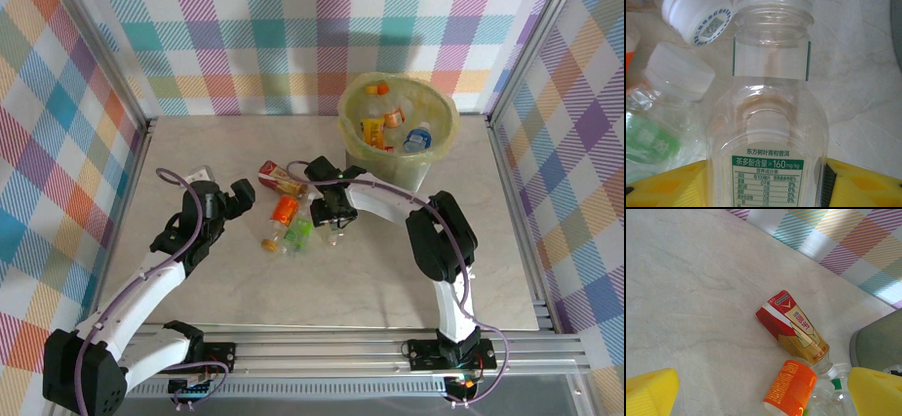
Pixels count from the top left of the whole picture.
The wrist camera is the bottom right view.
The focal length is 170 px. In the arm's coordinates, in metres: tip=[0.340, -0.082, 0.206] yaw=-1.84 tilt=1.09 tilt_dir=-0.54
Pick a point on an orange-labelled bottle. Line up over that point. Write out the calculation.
Orange-labelled bottle: at (790, 388)
Where the gripper would land: (701, 403)
Error right in the picture: about 0.110 m
Error up in the picture: about 0.018 m
Picture right, in the arm's axes = (cos(yaw), sin(yaw)) = (cos(-1.84), sin(-1.84)) = (-0.266, -0.964)
Picture up, in the arm's axes = (-sin(yaw), cos(yaw)) = (0.964, -0.266)
Move = error right * picture right + error up * picture up = 0.110 * (-0.266, -0.964) + 0.018 * (0.964, -0.266) = (-0.012, -0.111) m
Goal = tip + move = (0.340, -0.082) + (-0.012, -0.111) = (0.328, -0.193) m
Distance to move = sqrt((-0.012)^2 + (-0.111)^2) = 0.112 m
Lined up to begin with (within 0.02 m)? 0.112 >= 0.02, so no
